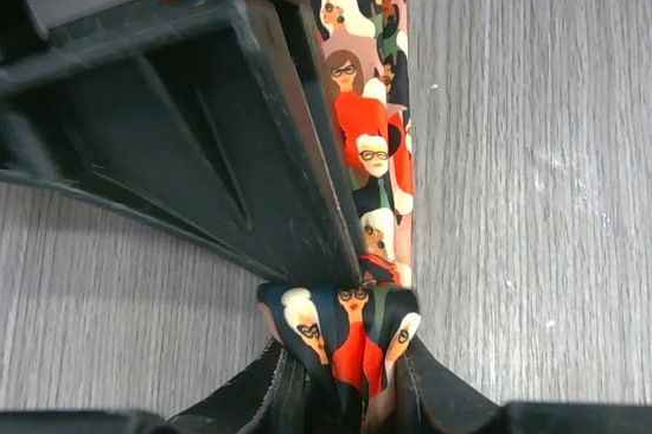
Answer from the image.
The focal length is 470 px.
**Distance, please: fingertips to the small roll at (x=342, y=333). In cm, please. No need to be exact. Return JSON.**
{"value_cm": 4}

